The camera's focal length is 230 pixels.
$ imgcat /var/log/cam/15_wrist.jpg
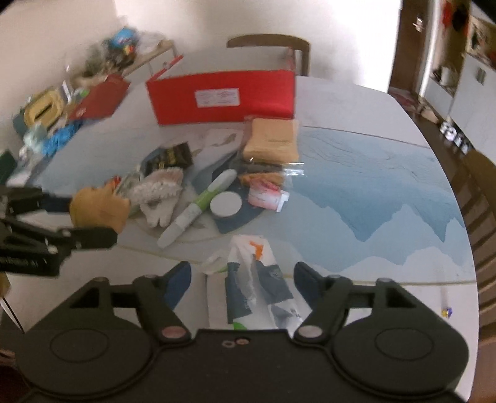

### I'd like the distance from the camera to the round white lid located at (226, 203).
28.1 cm

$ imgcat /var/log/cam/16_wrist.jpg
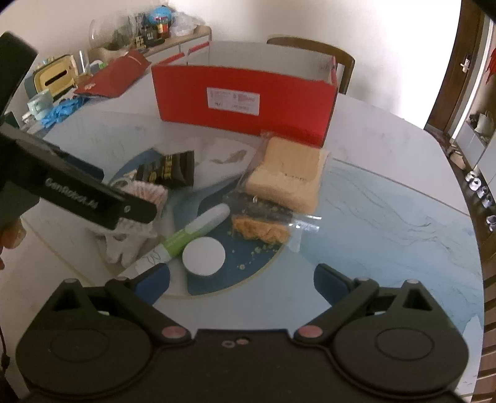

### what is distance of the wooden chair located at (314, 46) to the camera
87.4 cm

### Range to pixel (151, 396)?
3.3 cm

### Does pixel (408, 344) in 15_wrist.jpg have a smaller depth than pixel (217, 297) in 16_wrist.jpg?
yes

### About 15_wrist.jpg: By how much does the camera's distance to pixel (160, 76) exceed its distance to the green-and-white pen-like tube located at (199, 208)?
12.3 cm

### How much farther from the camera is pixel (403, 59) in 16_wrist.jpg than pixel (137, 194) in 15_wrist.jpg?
46.6 cm

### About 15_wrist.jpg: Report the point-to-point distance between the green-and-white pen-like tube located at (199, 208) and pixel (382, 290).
23.3 cm

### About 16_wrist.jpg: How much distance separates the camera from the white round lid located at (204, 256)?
20.2 cm

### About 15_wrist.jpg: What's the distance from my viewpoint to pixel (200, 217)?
28.7 cm

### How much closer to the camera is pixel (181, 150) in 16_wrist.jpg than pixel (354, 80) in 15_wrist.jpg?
75.2 cm

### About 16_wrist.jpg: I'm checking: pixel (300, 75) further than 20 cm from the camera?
yes

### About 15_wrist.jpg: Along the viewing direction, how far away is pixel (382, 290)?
7.5 cm

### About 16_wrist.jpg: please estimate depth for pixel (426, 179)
29.7 cm

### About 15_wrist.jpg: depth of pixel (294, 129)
35.3 cm

